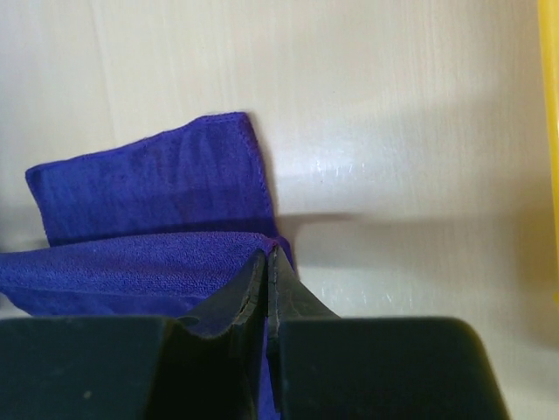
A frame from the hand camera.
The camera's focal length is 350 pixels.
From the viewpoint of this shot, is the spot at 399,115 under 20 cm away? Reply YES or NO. YES.
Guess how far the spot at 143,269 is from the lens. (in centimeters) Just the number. 21.5
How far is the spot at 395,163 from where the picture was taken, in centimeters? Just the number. 16.6
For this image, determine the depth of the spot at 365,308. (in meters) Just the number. 0.185
